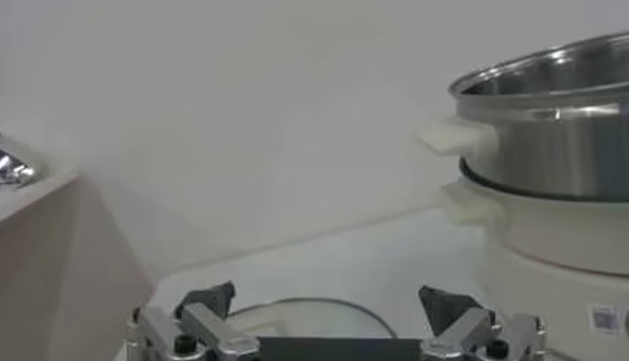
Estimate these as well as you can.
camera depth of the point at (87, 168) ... 721 mm
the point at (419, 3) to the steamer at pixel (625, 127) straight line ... 460 mm
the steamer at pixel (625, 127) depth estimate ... 278 mm
